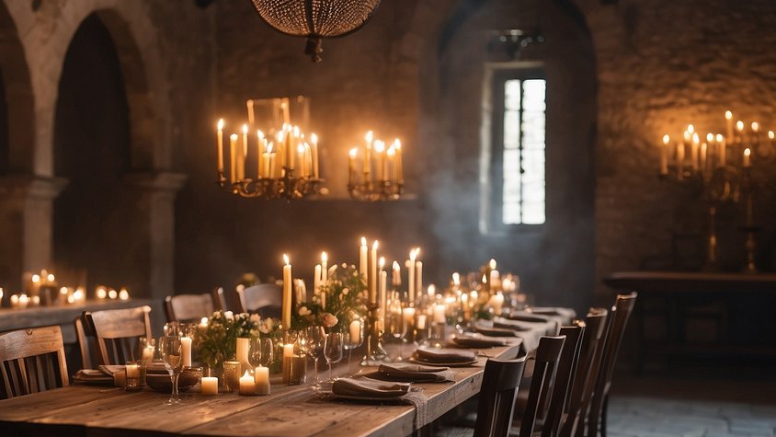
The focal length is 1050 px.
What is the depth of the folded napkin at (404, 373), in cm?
365.8
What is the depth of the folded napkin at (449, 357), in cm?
413.3
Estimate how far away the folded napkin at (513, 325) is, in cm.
570.5
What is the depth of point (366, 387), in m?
3.232
